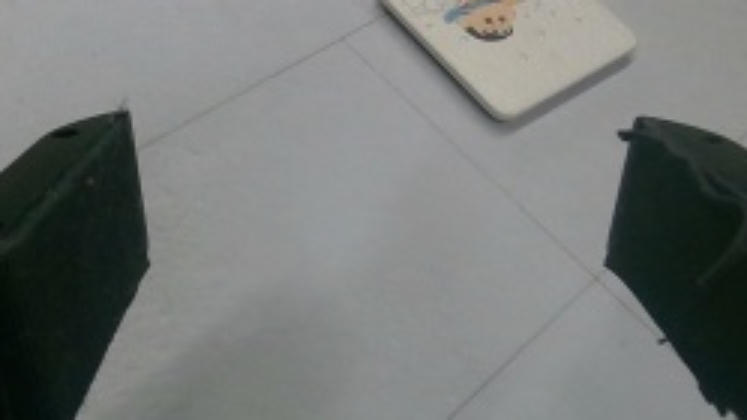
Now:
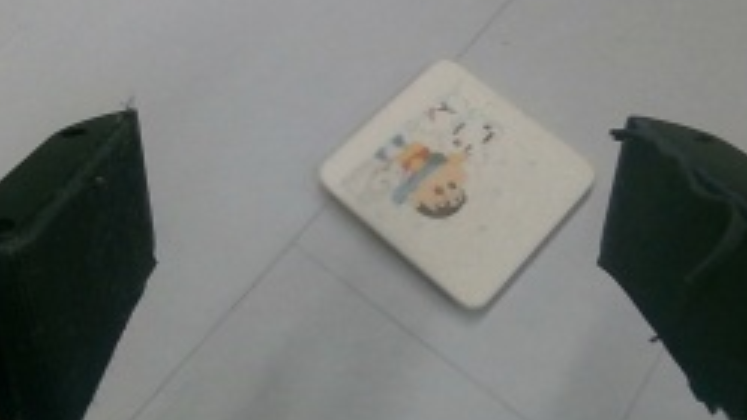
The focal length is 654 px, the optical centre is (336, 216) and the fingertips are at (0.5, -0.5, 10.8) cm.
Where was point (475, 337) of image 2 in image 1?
[501, 145]
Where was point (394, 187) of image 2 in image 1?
[447, 9]
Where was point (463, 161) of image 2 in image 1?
[515, 4]
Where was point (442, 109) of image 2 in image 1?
out of view
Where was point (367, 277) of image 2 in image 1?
[406, 78]
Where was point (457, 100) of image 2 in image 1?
out of view
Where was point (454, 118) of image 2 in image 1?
out of view
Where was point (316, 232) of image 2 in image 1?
[365, 35]
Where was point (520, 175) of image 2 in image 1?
[566, 25]
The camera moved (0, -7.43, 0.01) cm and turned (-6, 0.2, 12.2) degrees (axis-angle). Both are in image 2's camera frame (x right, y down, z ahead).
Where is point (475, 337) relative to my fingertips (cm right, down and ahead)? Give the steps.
Same point in image 1: (501, 145)
Lens distortion: small
Without the rotation = (501, 145) rotated by (6, -0.2, -12.2) degrees = (475, 41)
Disparity in y = 41 - 337 = -296 px
Pixels from centre = 41 - 216 = -175 px
Depth = (focal length · move down - pixels from centre · move ahead) / disparity = (654 · (-7.43) - (-175) · 0.01) / (-296) = (-4859.22 - (-1.75)) / (-296) = -4857.47 / (-296) = 16.4 cm
Right of the camera = (x - centre x) · depth / focal length = (475 - 336) · 16.4 / 654 = 3.5 cm
Down from the camera = (y - centre y) · depth / focal length = (337 - 216) · 16.4 / 654 = 3.0 cm
From the fingertips = (right, down, depth) - fingertips = (3.5, 3.0, 16.4) - (0.5, -0.5, 10.8) = (3.0, 3.5, 5.6) cm
If I closed now, would that point be between the fingertips? no
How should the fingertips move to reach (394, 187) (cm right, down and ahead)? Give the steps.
Same point in image 1: (447, 9)
Lens distortion: small
Without the rotation = (447, 9) rotated by (6, -0.2, -12.2) degrees = (394, -88)
Disparity in y = -88 - 187 = -275 px
Pixels from centre = -88 - 216 = -304 px
Depth = (focal length · move down - pixels from centre · move ahead) / disparity = (654 · (-7.43) - (-304) · 0.01) / (-275) = (-4859.22 - (-3.04)) / (-275) = -4856.18 / (-275) = 17.7 cm
Right of the camera = (x - centre x) · depth / focal length = (394 - 336) · 17.7 / 654 = 1.6 cm
Down from the camera = (y - centre y) · depth / focal length = (187 - 216) · 17.7 / 654 = -0.8 cm
From the fingertips = (right, down, depth) - fingertips = (1.6, -0.8, 17.7) - (0.5, -0.5, 10.8) = (1.1, -0.3, 6.9) cm
If I closed now, would that point be between the fingertips? no
